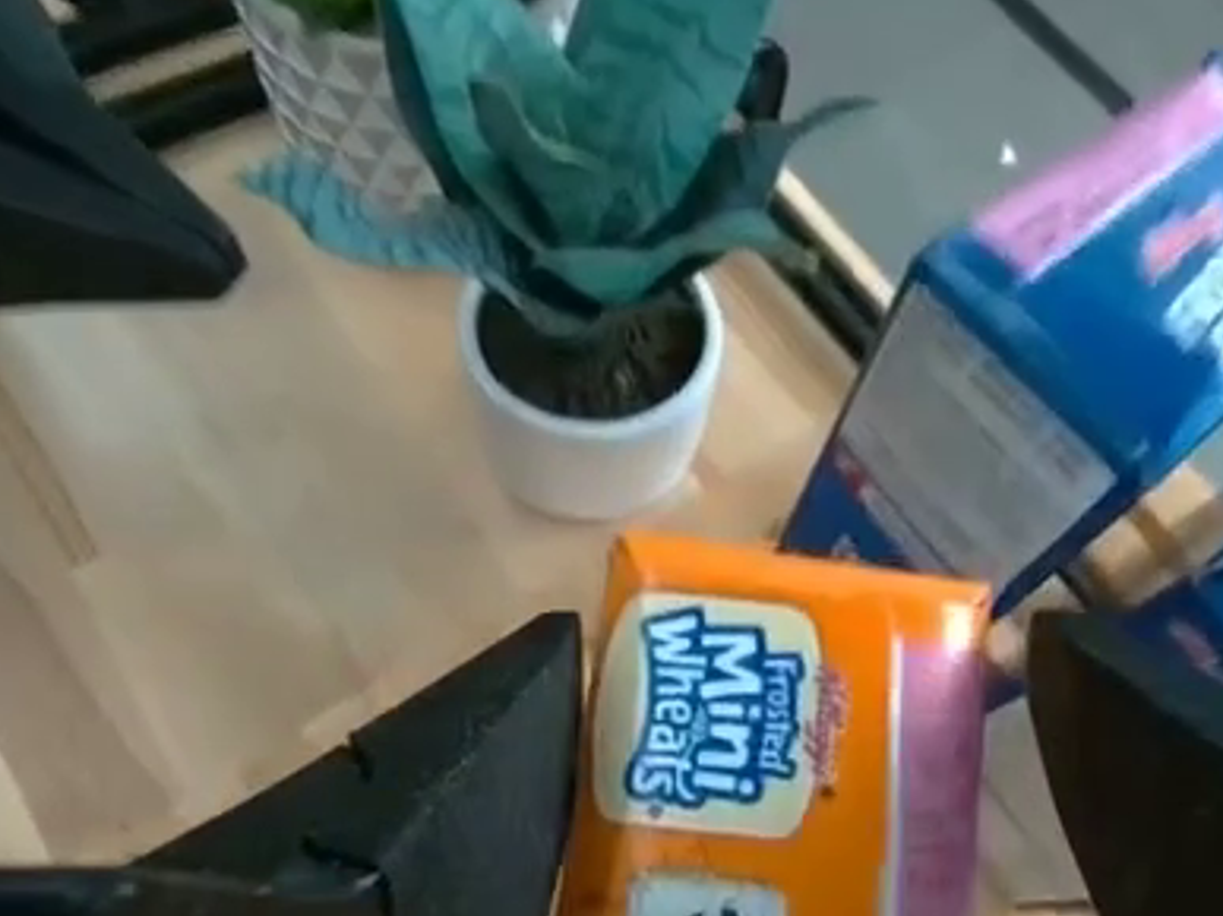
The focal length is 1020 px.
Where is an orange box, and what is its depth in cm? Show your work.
Position in the image: (782, 759)
Endpoints: (582, 784), (971, 833)
Apparent span = √((971 − 582)² + (833 − 784)²) = 392 px
Physical span ≈ 3.6 cm
Distance from the camera = focal length × physical span / apparent span = 1020 × 3.6 / 392 = 9.4 cm
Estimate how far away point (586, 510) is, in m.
0.409
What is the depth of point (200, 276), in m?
0.169
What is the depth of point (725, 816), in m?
0.092
